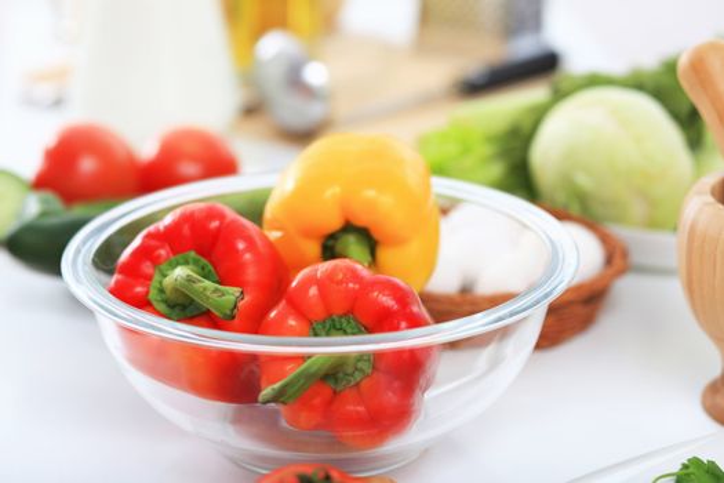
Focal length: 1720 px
the green cucumber located at 48,229 z-depth: 102.5 cm
the glass bowl located at 236,353-the red tomato located at 88,166 closer to camera: The glass bowl
the red bell pepper located at 199,297 depth estimate: 81.6 cm
lens-to-yellow bell pepper located at 357,207 distance: 90.9 cm
the wicker basket camera distance: 98.0 cm
camera proximity point 35,294 vs point 215,345: Point 215,345
direct distance the wicker basket located at 559,309–the glass bowl located at 236,353: 24.8 cm
